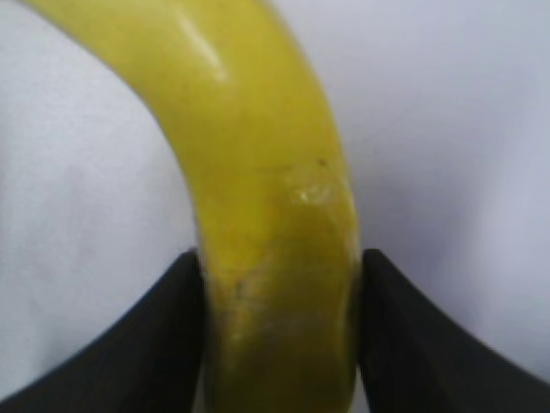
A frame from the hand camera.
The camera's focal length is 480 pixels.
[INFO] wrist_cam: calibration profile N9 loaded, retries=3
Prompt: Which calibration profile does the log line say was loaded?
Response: Profile N9

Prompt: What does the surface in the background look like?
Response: It is a plain, pale whitish-grey surface.

Prompt: What's the distance from my viewpoint to the banana seen at [264, 191] (cm)? A rough figure will do. Return JSON.
Response: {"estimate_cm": 9}

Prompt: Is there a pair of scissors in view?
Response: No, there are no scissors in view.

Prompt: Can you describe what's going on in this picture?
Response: A curved yellow object that looks like a banana runs from the upper left down to the bottom of the view. Two dark gripper fingers sit on either side of its lower end. The background is a plain, pale surface, and the whole image is rather blurry.

